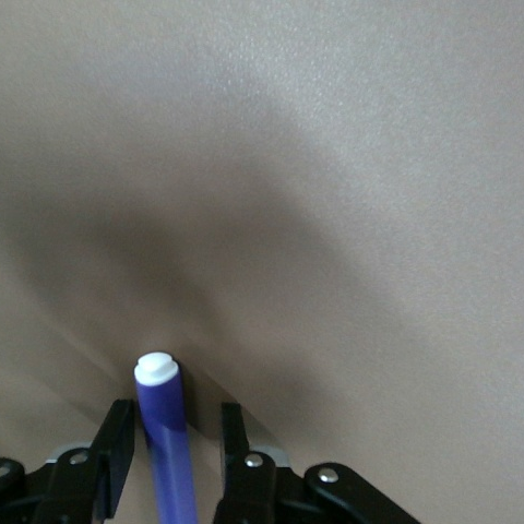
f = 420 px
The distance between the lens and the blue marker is 13.6 cm.
